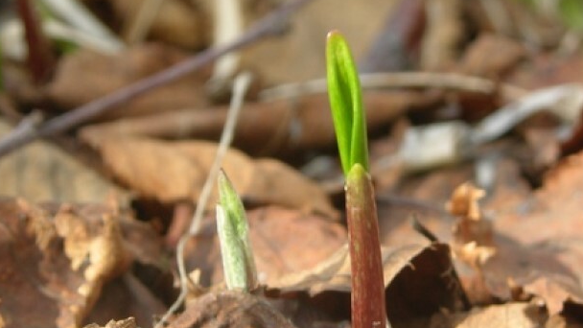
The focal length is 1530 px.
**Question:** Report the point-to-point distance between the pointed leaf tip located at (345,104) and the curled dry leaf located at (18,265). Answer in centimetres. Format: JSON
**Answer:** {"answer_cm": 13}

**Question:** What's the depth of the pointed leaf tip located at (345,104) in this frame (centimetres)? Format: JSON
**Answer:** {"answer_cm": 29}

**Question:** How far is the young sprout located at (361,269) away from point (421,115) (centimetres)? Format: JSON
**Answer:** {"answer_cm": 27}

**Question:** What's the depth to the young sprout located at (361,269) (centimetres)? Format: JSON
**Answer:** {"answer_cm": 31}

**Question:** In this picture, how far from the camera is point (294,253) (centimetres)? Format: JSON
**Answer:** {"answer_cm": 41}

**Question:** Tell me how far into the scene the curled dry leaf located at (18,265) sits, measured from the camera. Answer in centimetres. Format: JSON
**Answer:** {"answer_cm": 40}

